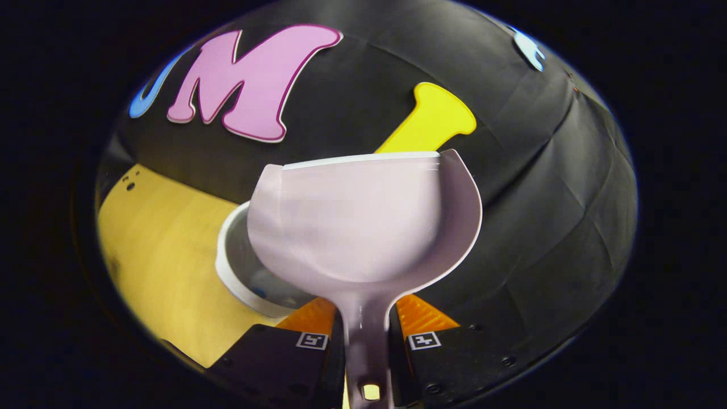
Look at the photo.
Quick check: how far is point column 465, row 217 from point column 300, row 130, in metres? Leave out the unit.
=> 0.301
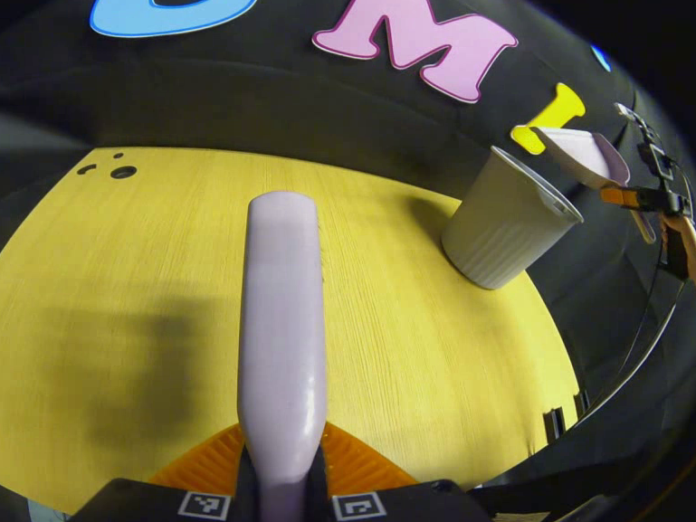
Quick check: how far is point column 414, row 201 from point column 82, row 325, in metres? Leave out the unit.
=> 0.725
